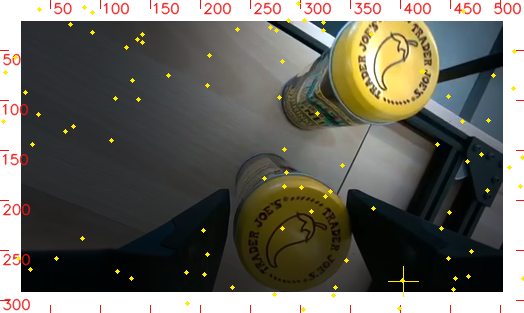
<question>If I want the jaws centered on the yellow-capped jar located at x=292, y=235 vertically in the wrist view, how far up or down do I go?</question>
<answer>Down: 2 millimeters</answer>
